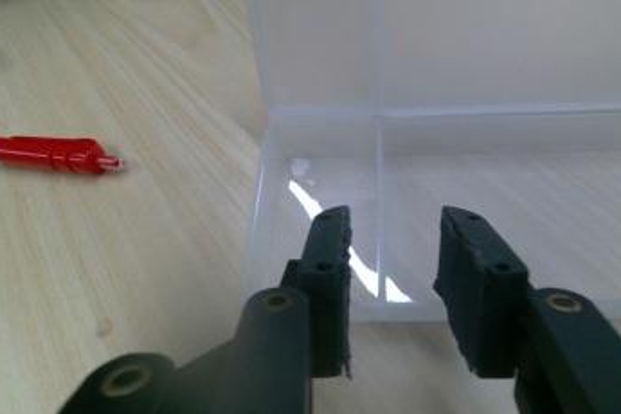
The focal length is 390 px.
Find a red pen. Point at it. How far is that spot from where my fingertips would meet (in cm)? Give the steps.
Where the fingertips would meet: pixel (392, 238), depth ≈ 11.2 cm
Red pen: pixel (74, 155), depth ≈ 15.9 cm
Forward = object depth − fingertip depth = 15.9 − 11.2 = 4.7 cm
Right of the fingertips ≈ -12.6 cm
Down from the fingertips ≈ -3.1 cm
Distance = √(forward² + right² + down²) = √(4.7² + (-12.6)² + (-3.1)²) = 13.8 cm
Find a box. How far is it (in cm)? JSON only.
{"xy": [542, 114], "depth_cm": 17.0}
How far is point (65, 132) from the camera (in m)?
0.180
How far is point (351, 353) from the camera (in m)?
0.124
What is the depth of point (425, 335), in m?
0.125
